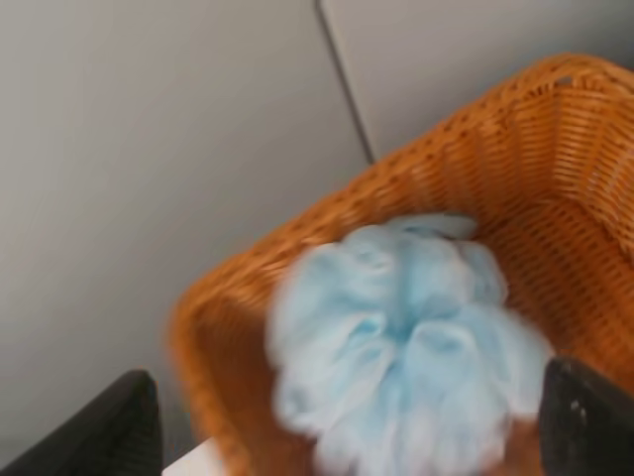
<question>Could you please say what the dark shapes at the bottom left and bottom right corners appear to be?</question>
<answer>They appear to be the black fingers of the gripper holding the camera.</answer>
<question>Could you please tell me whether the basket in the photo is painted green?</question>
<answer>No, it's orange-brown.</answer>
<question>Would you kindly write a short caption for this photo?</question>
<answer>A light blue bath puff rests inside a woven orange-brown basket.</answer>
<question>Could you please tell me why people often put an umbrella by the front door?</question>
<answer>Keeping it there makes it easy to grab on the way out when it's raining.</answer>
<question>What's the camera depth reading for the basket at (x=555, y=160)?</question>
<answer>39.5 centimetres</answer>
